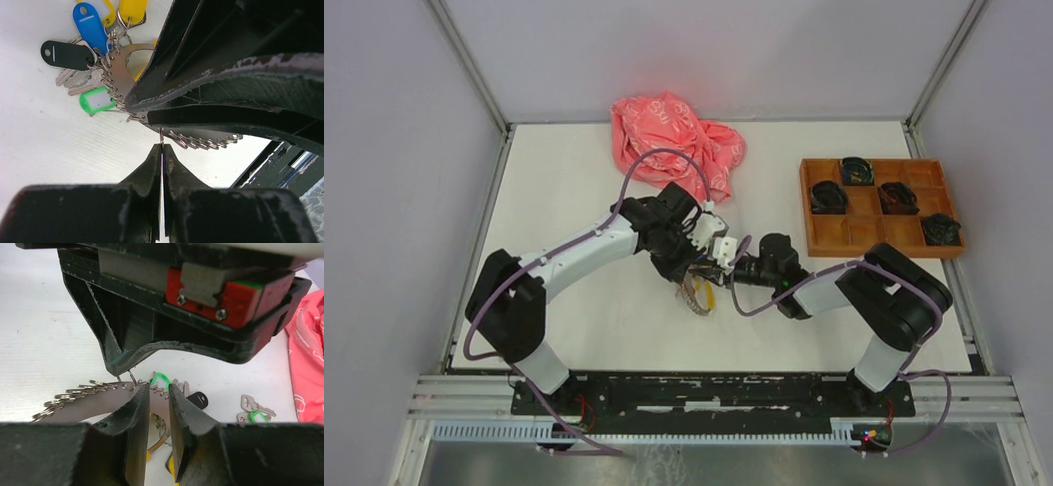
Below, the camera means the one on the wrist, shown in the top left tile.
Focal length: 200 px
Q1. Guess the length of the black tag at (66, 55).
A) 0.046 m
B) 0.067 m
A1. A) 0.046 m

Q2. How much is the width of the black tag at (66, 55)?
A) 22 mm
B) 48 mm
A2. A) 22 mm

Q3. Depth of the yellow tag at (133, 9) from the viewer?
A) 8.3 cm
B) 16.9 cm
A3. B) 16.9 cm

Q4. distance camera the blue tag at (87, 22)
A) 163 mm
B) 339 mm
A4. A) 163 mm

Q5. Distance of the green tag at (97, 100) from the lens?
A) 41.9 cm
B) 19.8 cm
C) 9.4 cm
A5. B) 19.8 cm

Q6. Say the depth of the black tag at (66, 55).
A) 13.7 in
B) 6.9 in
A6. B) 6.9 in

